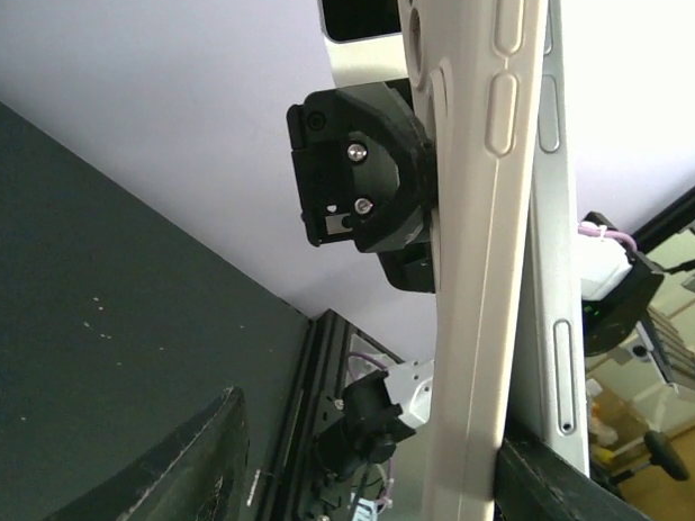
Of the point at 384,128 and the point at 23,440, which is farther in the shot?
the point at 23,440

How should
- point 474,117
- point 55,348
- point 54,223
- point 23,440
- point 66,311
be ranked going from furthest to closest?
point 54,223, point 66,311, point 55,348, point 23,440, point 474,117

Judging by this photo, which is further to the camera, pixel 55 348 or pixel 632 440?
pixel 632 440

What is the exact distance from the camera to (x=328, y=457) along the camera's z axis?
0.542m

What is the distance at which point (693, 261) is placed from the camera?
1.746 ft

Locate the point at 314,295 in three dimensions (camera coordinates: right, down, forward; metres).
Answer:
(-0.062, 0.065, 0.825)

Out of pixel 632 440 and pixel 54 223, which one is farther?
pixel 632 440

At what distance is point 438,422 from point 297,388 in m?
0.600

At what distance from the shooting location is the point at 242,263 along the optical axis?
0.795 m

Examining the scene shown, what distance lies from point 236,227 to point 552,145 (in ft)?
2.390

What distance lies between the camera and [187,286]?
63.4 centimetres

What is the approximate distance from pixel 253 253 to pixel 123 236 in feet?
0.734

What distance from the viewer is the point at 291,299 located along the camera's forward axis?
0.831 m

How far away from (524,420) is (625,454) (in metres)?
3.752

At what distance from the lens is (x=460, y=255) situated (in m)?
0.065

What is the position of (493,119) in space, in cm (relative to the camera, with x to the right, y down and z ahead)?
(2.0, -2.0, 6.1)

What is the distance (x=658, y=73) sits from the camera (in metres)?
0.604

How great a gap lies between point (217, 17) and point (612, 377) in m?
3.327

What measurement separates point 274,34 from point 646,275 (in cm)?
54.6

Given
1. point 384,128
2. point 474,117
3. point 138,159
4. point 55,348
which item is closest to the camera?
point 474,117

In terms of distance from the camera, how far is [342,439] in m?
0.529

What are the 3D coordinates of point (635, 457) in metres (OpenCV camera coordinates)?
(1.970, 1.344, 2.952)

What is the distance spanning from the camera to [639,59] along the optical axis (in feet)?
1.954
